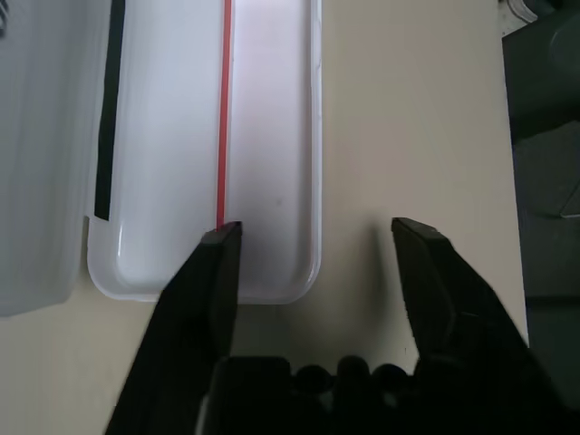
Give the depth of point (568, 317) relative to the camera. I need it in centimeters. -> I'd say 26.6 cm.
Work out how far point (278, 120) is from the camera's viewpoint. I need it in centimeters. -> 15.2 cm or so.
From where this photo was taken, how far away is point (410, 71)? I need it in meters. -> About 0.158 m from the camera.
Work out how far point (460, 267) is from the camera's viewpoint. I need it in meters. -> 0.089 m or so.
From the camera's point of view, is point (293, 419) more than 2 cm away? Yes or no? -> Yes.
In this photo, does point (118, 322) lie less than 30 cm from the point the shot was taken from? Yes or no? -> Yes.
